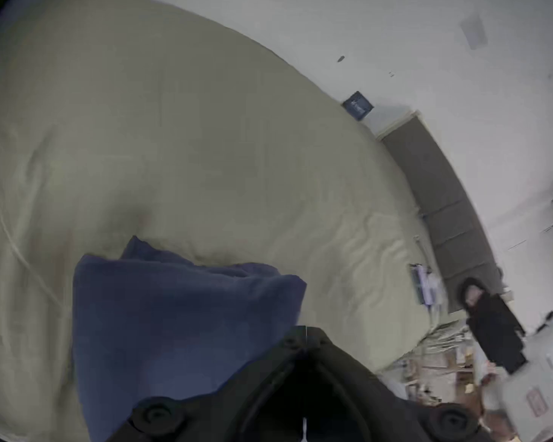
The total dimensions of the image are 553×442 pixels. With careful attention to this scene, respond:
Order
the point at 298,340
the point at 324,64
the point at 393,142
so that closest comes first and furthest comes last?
1. the point at 298,340
2. the point at 324,64
3. the point at 393,142

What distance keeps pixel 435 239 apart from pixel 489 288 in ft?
1.158

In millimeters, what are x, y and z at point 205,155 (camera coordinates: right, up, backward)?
(-93, 85, -265)

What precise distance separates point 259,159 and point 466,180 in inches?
99.12

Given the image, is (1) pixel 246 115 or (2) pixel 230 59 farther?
(2) pixel 230 59

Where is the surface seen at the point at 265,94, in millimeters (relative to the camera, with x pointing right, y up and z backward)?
(-34, 300, -459)

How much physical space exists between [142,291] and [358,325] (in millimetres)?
329

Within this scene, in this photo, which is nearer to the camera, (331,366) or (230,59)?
(331,366)

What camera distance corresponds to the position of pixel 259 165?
1.071ft

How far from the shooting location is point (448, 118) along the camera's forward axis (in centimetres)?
110.2

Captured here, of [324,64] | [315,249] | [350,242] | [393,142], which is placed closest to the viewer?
[315,249]

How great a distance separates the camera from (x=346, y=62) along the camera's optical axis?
87.1cm

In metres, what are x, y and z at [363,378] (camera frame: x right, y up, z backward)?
(0.029, -0.055, -0.057)

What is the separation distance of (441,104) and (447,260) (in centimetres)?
106.8

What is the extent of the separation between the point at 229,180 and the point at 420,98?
1401mm

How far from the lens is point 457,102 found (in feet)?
3.176

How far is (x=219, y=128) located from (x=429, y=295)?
0.836 metres

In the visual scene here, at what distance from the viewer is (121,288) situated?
131 mm

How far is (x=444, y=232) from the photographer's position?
31.02 inches

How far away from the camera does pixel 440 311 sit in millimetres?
642

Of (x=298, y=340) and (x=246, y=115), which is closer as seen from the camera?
(x=298, y=340)

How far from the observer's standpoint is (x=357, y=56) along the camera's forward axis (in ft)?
2.737

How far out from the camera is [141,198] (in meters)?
0.189
